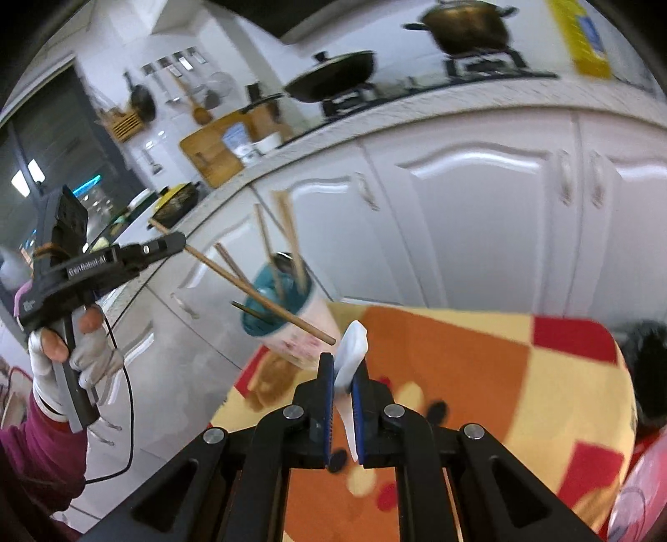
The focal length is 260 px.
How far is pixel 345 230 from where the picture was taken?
733 mm

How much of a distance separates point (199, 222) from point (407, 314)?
2.041 feet

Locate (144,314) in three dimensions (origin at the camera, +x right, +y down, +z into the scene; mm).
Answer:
(-534, 53, 569)

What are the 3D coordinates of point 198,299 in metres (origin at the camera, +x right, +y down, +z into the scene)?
(-0.414, 0.012, 0.696)

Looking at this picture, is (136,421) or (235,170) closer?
(136,421)

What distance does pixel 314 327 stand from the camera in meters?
0.32

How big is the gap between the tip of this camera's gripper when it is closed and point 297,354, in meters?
0.23

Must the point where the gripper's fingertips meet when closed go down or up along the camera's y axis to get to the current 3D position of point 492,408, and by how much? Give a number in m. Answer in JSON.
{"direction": "down", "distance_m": 0.085}

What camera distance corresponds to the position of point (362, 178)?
55.3 centimetres

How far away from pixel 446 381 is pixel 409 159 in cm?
42.2

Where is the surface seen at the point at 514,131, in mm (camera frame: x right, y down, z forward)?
(300, -277, 288)

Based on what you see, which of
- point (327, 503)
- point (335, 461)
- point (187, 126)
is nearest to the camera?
point (327, 503)

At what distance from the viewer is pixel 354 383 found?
0.337 ft

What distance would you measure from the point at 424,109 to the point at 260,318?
43.8 cm

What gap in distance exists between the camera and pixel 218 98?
2.752 ft

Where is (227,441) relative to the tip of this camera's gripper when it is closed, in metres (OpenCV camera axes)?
(-0.036, 0.011, -0.061)

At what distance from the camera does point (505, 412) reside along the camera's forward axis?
209 mm

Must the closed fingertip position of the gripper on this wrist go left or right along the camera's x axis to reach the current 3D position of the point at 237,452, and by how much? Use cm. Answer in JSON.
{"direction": "left", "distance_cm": 3.3}

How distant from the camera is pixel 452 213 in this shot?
50.1cm

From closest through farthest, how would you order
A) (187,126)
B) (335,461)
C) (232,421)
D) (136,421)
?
(335,461)
(232,421)
(136,421)
(187,126)

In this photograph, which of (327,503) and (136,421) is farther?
(136,421)

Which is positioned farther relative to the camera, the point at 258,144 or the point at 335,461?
the point at 258,144

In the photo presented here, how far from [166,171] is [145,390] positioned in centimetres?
101.3

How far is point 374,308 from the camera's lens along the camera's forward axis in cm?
41.2

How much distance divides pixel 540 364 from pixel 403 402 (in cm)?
17.3

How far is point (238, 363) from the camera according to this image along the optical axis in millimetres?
818

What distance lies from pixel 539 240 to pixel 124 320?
103.3 centimetres
